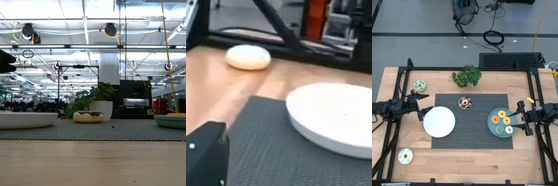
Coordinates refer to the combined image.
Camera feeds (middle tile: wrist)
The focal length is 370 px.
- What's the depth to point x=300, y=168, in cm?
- 42.2 cm, roughly.
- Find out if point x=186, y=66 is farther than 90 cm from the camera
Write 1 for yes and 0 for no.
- 0
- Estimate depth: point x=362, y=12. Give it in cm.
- Maybe 55.2 cm.
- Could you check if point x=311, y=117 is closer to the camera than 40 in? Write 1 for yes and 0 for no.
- 1
